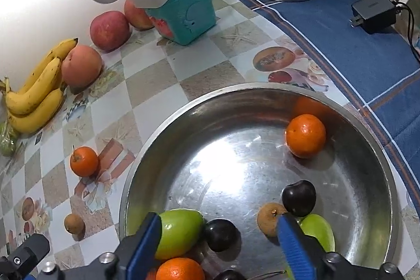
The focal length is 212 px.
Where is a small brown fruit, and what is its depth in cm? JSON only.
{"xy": [267, 216], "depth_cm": 15.1}
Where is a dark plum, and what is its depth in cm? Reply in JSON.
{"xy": [299, 199], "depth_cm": 15.0}
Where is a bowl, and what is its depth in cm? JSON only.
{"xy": [388, 200], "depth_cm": 12.4}
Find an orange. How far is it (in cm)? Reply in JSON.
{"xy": [180, 279], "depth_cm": 13.7}
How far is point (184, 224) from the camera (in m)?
0.155
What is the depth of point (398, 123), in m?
0.166
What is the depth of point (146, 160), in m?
0.181
